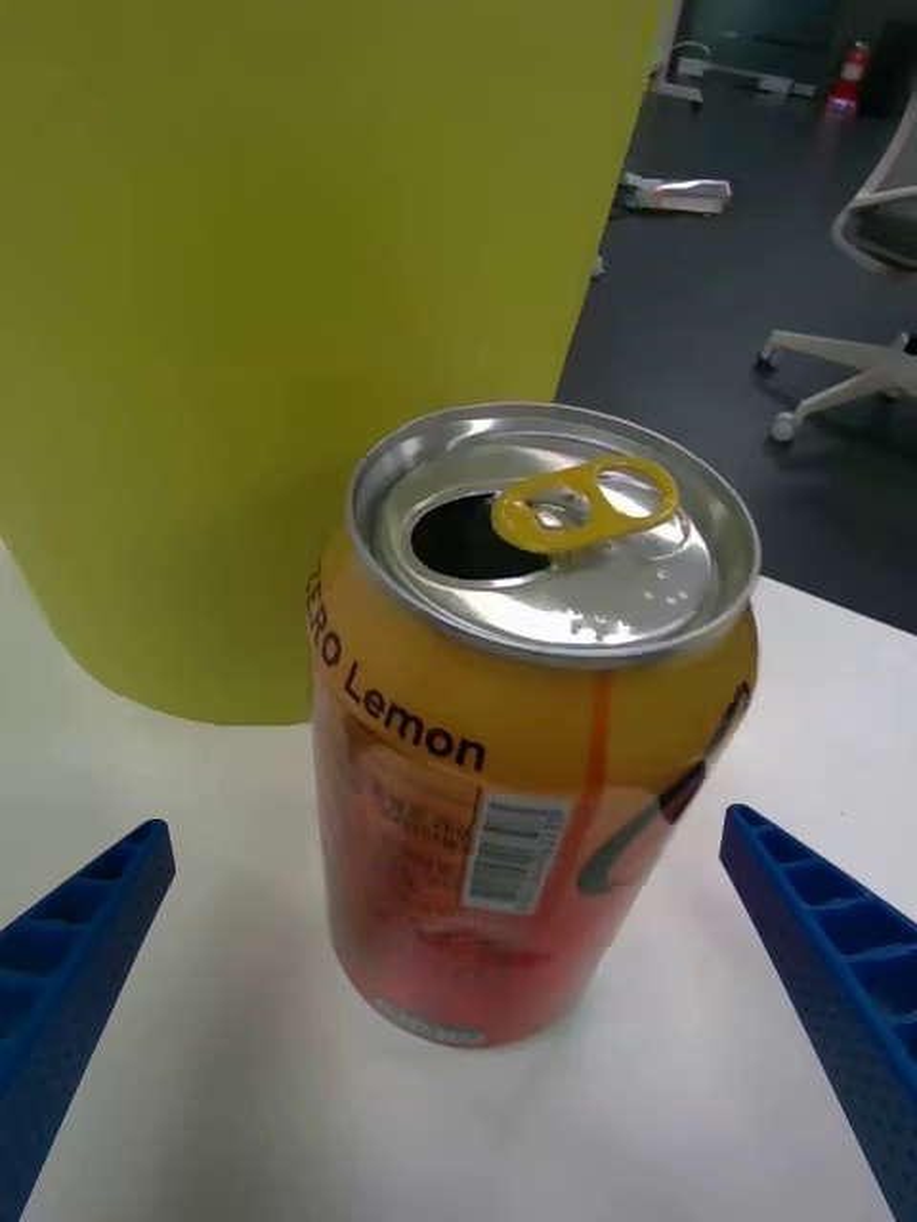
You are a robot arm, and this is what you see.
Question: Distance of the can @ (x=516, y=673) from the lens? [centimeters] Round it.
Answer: approx. 9 cm

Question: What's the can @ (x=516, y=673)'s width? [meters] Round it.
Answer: approx. 0.06 m

